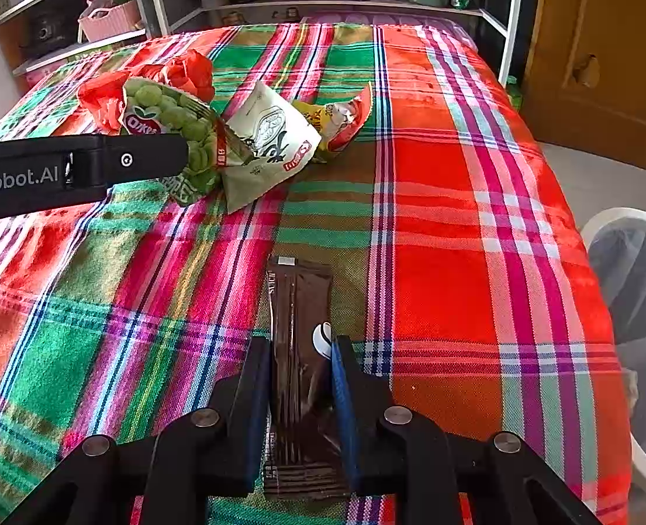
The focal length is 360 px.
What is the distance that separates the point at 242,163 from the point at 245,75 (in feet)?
0.48

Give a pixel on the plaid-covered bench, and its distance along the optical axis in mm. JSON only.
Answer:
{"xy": [445, 194], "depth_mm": 168}

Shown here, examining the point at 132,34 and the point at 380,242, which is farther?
the point at 132,34

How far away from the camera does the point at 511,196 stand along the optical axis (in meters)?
0.17

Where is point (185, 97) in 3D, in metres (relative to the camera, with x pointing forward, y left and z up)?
(0.133, 0.057, 0.070)

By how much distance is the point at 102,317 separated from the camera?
13.4cm

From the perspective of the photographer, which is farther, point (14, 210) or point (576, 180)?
point (576, 180)

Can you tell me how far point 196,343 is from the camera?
12.9 centimetres

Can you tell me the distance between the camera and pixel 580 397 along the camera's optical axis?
4.11 inches

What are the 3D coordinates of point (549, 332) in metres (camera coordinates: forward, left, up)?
(0.122, -0.091, -0.028)

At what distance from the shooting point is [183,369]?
12.2cm

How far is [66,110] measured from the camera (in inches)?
10.79

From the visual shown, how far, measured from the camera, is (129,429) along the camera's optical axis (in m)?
0.10

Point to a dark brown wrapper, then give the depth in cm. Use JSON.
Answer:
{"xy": [300, 310], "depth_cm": 12.2}

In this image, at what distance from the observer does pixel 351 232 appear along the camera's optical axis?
0.16 metres

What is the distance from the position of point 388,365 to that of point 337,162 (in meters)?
0.11

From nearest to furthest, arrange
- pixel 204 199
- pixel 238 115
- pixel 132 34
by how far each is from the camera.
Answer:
1. pixel 204 199
2. pixel 238 115
3. pixel 132 34

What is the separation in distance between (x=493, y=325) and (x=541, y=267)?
4.2 centimetres

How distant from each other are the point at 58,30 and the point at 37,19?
0.13 meters
